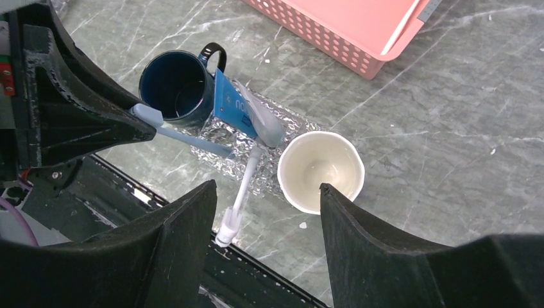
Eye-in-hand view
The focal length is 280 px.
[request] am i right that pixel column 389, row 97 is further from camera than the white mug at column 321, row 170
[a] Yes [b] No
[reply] a
